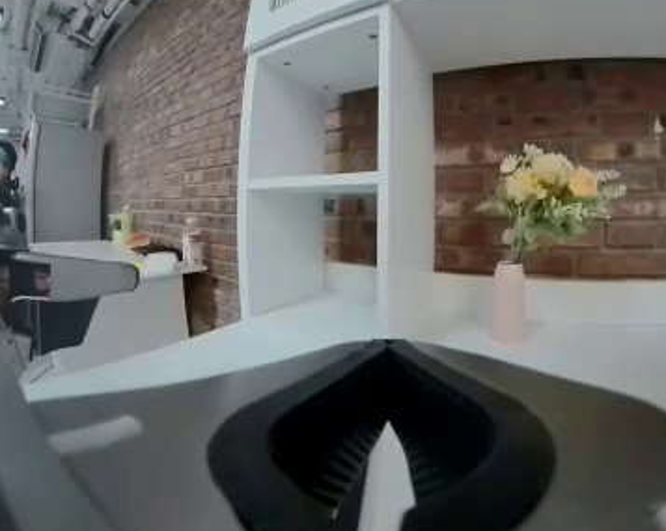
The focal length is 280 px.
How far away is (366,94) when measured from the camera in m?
0.622

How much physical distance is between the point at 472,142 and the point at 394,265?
0.368m

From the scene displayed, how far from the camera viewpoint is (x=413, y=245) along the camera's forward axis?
408 mm

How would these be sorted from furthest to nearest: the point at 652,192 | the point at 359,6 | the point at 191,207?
the point at 191,207 → the point at 652,192 → the point at 359,6

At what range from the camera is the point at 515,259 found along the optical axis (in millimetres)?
374

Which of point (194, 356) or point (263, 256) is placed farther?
point (263, 256)

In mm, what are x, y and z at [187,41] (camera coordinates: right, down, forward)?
(-786, -1048, 1087)

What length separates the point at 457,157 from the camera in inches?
20.91

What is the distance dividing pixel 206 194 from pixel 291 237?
2.209 ft

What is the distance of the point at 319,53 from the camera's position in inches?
15.60

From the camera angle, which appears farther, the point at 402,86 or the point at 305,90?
the point at 305,90

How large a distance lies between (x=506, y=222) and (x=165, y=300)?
1.065 metres

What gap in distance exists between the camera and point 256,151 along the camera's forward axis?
0.472 m

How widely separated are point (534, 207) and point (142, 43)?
243.7 centimetres

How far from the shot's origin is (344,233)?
0.733 metres

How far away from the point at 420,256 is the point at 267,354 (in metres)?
0.276

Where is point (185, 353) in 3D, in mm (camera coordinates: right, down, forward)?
(-215, 132, 409)

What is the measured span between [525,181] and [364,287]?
401 mm

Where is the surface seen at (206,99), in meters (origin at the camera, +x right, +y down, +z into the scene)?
(-0.552, -0.648, 1.013)

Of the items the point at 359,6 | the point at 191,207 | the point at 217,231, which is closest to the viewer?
the point at 359,6

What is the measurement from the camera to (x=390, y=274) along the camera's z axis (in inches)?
13.64

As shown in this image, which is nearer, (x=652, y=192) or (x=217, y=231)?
(x=652, y=192)

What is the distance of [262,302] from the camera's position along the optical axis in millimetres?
536
